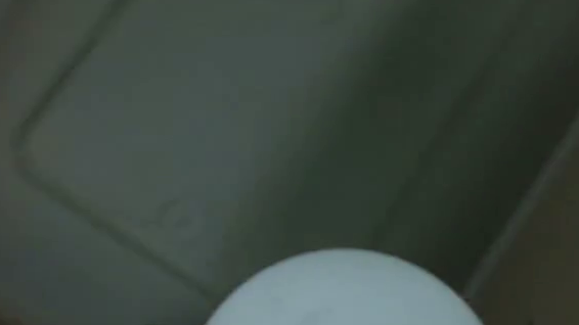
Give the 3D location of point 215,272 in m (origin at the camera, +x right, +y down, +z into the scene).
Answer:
(-0.020, 0.030, 0.254)

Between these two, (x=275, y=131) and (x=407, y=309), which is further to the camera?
(x=275, y=131)

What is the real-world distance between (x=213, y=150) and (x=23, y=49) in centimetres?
6.1

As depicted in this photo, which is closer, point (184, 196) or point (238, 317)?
point (238, 317)

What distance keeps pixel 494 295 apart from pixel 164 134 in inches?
4.02

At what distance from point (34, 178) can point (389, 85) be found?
10.3cm

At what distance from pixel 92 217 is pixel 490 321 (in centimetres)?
11.2

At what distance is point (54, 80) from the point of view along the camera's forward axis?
0.866ft

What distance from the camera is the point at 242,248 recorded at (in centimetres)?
25.5

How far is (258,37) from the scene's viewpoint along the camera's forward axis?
0.27 meters

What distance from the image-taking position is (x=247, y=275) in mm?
254

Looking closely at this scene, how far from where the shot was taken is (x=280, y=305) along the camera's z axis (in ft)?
0.34

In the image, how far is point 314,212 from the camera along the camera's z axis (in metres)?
0.26

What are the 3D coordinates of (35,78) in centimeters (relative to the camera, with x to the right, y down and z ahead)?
(-7.2, -2.4, 26.4)

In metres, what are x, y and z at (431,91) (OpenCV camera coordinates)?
(0.041, -0.020, 0.264)

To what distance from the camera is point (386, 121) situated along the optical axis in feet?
0.86

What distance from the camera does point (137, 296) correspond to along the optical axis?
9.96 inches

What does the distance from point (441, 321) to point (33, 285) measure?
0.570 feet

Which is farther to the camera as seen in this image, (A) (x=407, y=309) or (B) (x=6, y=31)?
(B) (x=6, y=31)

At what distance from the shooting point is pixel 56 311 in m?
0.25
